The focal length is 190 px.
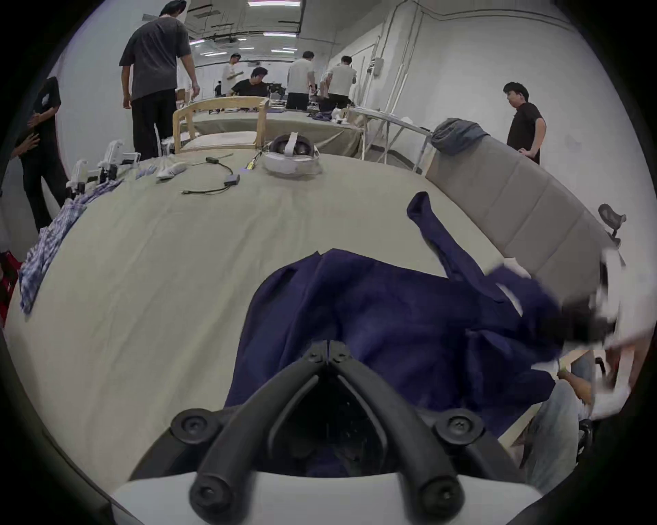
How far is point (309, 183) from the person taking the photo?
55.5cm

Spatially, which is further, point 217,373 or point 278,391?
point 217,373

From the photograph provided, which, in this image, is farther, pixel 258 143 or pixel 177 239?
pixel 258 143

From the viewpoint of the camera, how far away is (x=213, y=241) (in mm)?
322

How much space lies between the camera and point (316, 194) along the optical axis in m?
0.511

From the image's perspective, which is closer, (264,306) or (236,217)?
(264,306)

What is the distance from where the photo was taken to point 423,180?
2.973ft

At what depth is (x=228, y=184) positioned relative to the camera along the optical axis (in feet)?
1.552

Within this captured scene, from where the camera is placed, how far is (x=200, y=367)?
0.594 feet

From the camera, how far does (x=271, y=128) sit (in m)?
1.463

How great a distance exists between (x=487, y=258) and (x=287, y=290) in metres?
0.619

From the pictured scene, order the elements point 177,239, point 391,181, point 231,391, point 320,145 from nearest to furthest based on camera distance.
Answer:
point 231,391, point 177,239, point 391,181, point 320,145

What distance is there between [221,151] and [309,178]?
0.483 meters

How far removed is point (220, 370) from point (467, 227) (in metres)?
0.836

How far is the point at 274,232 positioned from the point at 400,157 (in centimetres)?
366.2

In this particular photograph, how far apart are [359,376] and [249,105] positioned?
5.130 ft

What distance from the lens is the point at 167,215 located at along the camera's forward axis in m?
0.347

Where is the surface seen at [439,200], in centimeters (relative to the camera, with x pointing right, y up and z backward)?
(49.0, 27.8, -74.1)

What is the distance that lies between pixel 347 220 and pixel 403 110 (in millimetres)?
3658

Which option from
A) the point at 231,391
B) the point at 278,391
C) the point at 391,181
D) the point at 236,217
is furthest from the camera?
the point at 391,181

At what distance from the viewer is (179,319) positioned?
0.212m

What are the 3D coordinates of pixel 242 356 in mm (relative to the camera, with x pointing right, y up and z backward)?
(-100, -109, -195)

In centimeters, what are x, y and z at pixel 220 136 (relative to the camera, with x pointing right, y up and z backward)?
(-70.7, 82.5, -96.7)
